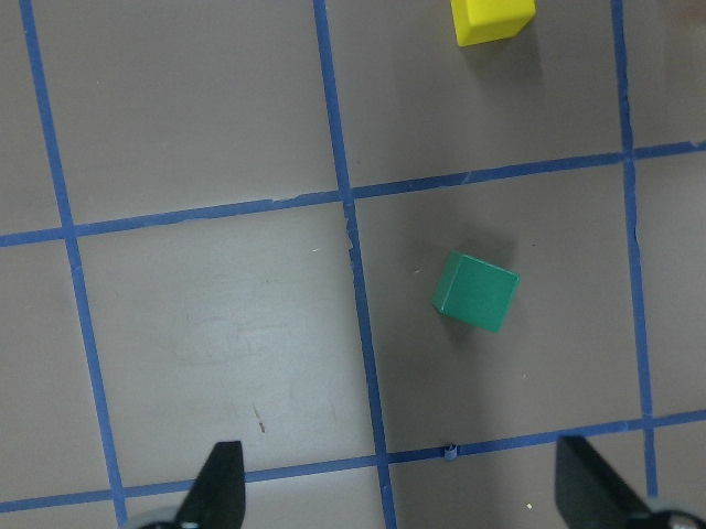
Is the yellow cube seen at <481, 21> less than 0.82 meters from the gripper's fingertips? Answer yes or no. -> yes
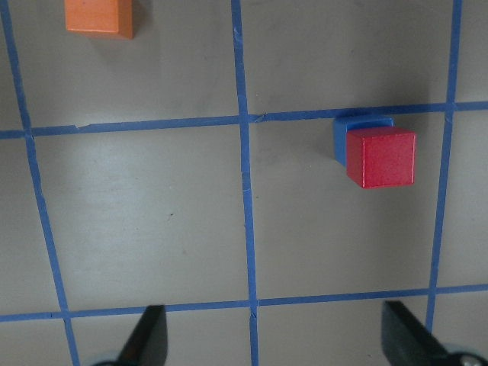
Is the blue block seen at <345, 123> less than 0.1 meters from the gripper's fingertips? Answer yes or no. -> no
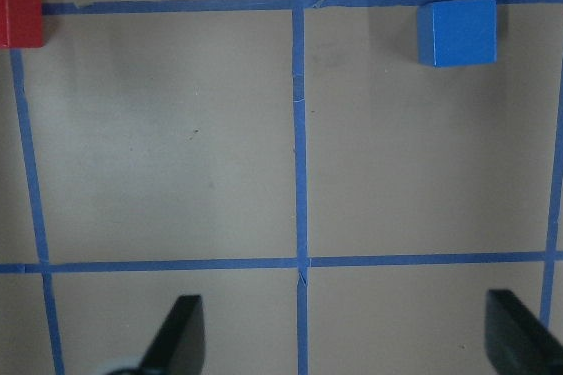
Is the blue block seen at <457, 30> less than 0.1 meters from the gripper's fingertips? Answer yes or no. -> no
